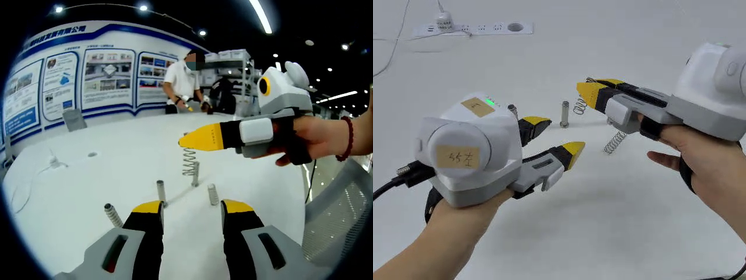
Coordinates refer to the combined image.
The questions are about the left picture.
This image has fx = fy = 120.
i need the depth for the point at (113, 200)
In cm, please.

Roughly 19.4 centimeters

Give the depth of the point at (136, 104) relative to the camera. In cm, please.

Roughly 208.9 centimeters

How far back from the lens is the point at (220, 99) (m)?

Roughly 2.338 meters

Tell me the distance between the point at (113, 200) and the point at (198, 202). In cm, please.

Roughly 17.0 centimeters

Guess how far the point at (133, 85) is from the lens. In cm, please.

Roughly 190.3 centimeters

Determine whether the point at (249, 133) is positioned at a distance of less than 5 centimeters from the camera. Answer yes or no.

No

